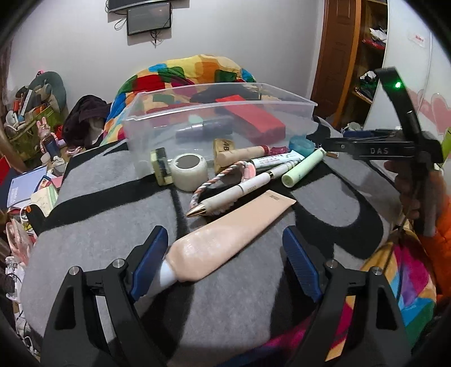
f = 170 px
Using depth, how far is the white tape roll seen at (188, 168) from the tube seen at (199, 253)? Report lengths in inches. It comes to 3.2 inches.
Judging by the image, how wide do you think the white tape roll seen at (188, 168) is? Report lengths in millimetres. About 36 millimetres, judging by the image.
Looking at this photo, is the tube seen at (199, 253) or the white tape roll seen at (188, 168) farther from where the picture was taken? The more distant is the white tape roll.
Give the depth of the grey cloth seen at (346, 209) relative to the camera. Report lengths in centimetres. Roughly 15.1 centimetres.
